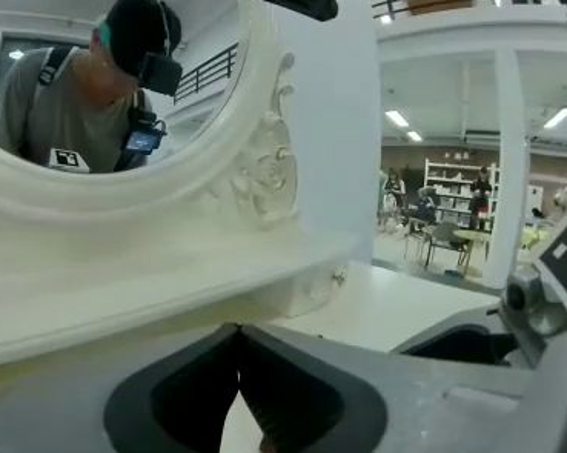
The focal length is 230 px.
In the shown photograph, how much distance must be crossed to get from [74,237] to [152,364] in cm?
19.3

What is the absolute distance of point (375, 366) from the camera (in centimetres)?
7.1

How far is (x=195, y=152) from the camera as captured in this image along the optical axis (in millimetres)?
255

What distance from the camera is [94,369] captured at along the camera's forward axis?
0.053 metres

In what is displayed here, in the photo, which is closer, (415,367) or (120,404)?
(120,404)

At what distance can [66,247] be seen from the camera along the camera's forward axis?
16.4 centimetres

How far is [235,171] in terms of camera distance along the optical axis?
31.2 cm

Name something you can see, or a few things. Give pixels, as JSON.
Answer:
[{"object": "oval mirror", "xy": [83, 23]}]

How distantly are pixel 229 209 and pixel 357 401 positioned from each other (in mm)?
289

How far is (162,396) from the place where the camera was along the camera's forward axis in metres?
0.054

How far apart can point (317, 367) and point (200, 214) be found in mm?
249

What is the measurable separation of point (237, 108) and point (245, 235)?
0.602 feet

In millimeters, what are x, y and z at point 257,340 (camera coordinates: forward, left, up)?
(89, 9, -46)

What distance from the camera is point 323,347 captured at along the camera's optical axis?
3.34 inches

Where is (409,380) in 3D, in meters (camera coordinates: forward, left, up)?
(0.061, -0.039, -0.046)

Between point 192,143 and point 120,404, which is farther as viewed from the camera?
point 192,143

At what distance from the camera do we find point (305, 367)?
0.070m

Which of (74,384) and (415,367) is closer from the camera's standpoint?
(74,384)
